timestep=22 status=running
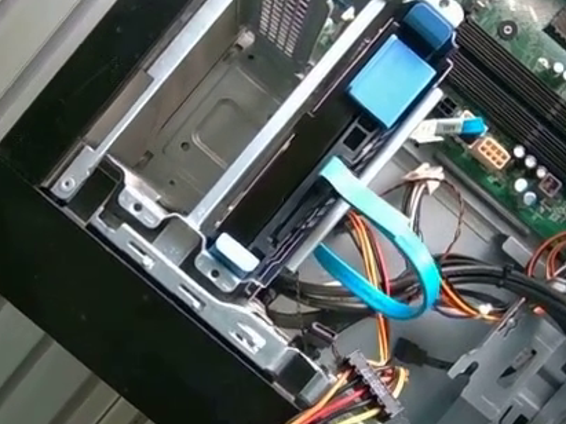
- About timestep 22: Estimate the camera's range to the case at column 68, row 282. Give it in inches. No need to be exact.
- The depth is 7 inches.
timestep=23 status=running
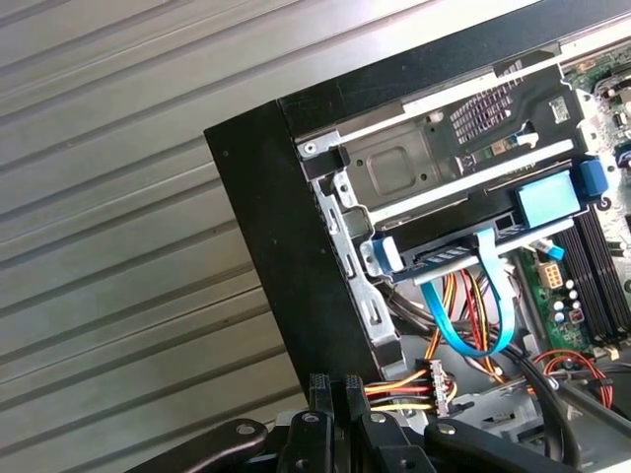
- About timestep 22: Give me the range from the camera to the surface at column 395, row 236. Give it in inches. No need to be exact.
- The camera is 7 inches from the surface at column 395, row 236.
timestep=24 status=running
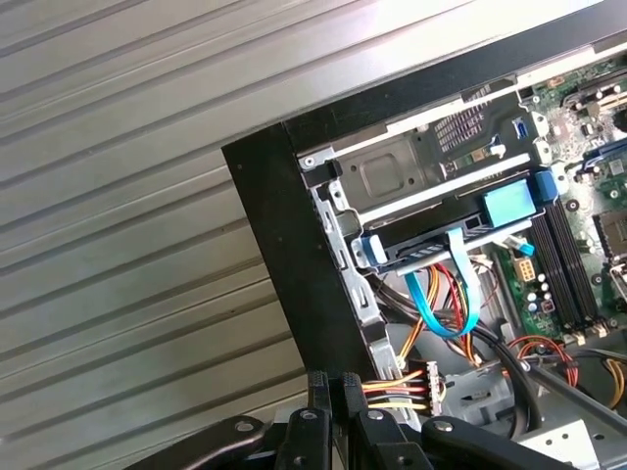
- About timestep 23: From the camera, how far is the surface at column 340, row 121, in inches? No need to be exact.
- It's 7 inches away.
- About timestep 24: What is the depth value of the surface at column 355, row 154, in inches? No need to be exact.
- Close to 15 inches.
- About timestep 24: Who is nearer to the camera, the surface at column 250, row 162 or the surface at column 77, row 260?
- Pretty sure it's the surface at column 250, row 162.
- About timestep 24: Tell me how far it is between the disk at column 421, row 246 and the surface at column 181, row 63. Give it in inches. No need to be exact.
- Approximately 12 inches.
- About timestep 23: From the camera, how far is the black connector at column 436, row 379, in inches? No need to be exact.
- It's roughly 7 inches from the lens.
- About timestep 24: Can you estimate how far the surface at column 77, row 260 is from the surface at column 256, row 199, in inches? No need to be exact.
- approx 11 inches
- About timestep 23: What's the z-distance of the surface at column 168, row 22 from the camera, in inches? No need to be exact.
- Depth: 13 inches.
